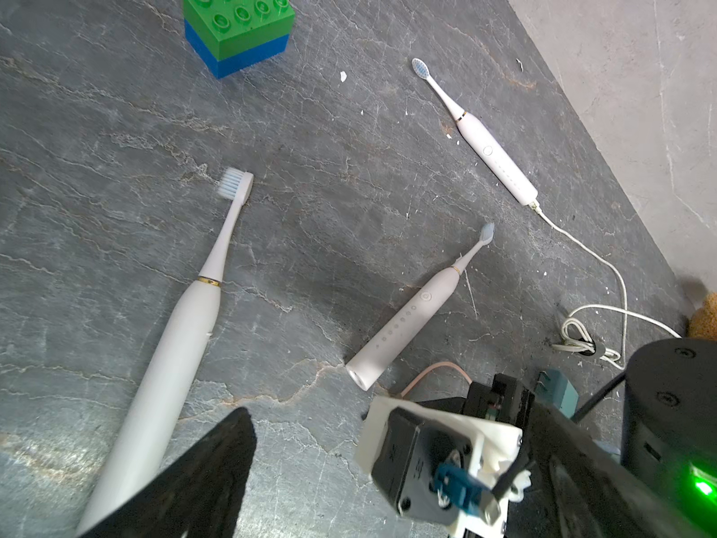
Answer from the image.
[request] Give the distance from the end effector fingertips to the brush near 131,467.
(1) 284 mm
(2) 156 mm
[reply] 2
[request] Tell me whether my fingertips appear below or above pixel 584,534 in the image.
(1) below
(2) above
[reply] 2
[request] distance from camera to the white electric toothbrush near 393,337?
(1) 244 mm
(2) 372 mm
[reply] 1
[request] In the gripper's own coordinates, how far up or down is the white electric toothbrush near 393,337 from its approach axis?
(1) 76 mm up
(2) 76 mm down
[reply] 2
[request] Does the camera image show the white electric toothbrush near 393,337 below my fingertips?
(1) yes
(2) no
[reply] 2
